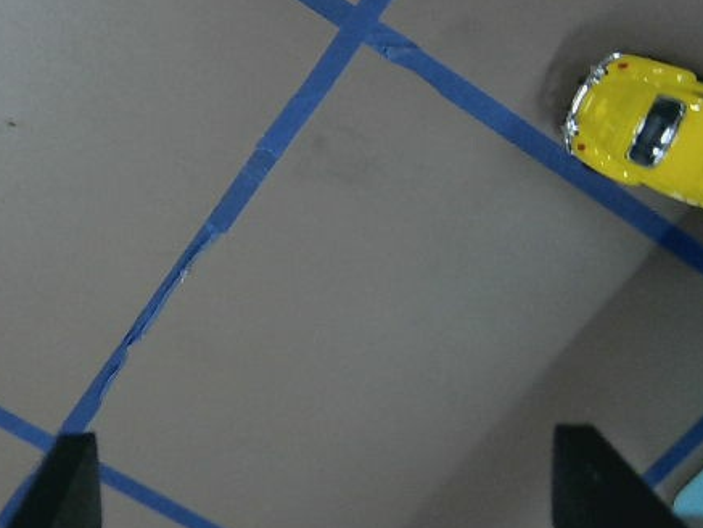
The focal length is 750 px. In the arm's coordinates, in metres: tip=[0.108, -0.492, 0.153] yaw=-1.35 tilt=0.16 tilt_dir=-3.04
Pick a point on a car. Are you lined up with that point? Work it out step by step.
Car: pixel (665, 131)
Going straight down, the gripper lands at: (300, 210)
Offset right in the image ≈ 0.130 m
Offset up in the image ≈ 0.039 m
Image right, in the arm's axes = (cos(yaw), sin(yaw)) = (cos(-1.35), sin(-1.35)) = (0.219, -0.976)
Image up, in the arm's axes = (-sin(yaw), cos(yaw)) = (0.976, 0.219)
Move = offset right * image right + offset up * image up = 0.130 * (0.219, -0.976) + 0.039 * (0.976, 0.219) = (0.067, -0.118) m
New position = tip + move = (0.108, -0.492) + (0.067, -0.118) = (0.175, -0.610) m
Distance to move = sqrt(0.067^2 + (-0.118)^2) = 0.136 m
Lined up (within 0.02 m)? 0.136 >= 0.02, so no
